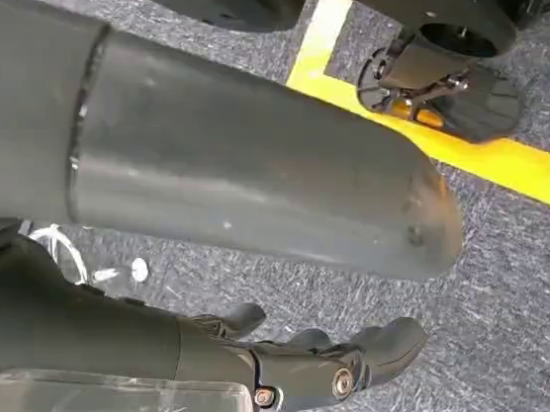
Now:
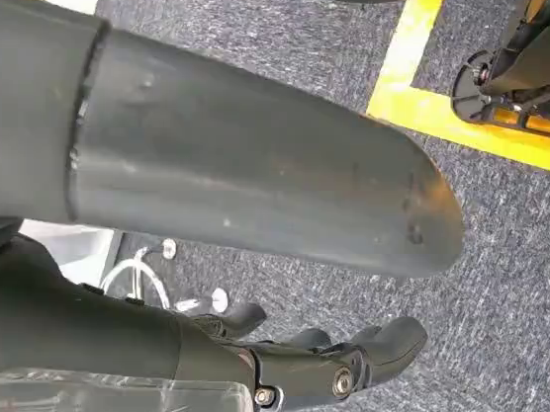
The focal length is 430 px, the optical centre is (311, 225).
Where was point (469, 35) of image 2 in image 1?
[375, 31]
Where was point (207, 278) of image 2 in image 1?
[127, 248]
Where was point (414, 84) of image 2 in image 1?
[327, 72]
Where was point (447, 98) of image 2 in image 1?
[354, 87]
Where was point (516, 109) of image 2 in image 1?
[408, 103]
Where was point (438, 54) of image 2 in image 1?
[348, 46]
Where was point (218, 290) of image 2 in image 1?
[138, 260]
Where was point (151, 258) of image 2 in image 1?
[69, 227]
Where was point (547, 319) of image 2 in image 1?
[426, 286]
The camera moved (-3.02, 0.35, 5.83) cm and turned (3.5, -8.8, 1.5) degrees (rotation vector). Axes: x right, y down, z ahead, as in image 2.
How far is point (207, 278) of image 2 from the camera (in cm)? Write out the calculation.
Same point in image 1: (127, 248)
Lens distortion: small
With the camera's turn undone = (127, 248) rotated by (-3.5, 8.8, -1.5) degrees = (201, 276)
Parallax in x = 201 - 207 = -6 px, too small to triangulate
Estimated depth ~ 93.5 cm
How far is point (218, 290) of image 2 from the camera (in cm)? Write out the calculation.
Same point in image 1: (138, 260)
Lens distortion: small
With the camera's turn undone = (138, 260) rotated by (-3.5, 8.8, -1.5) degrees = (211, 288)
Parallax in x = 211 - 218 = -7 px, too small to triangulate
Estimated depth ~ 91.0 cm
